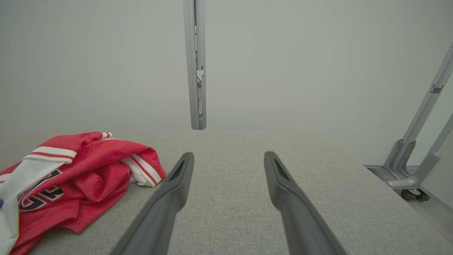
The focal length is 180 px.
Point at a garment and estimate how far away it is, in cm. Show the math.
Location: (95, 166)
Endpoints: (41, 144), (90, 223)
Apparent span = √((90 - 41)² + (223 - 144)²) = 93 px
True span ≈ 11.3 cm
Distance from the camera = focal length × true span / apparent span = 180 × 11.3 / 93 = 21.9 cm
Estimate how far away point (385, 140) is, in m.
0.823
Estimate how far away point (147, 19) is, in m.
0.595
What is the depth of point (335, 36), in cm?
63.5
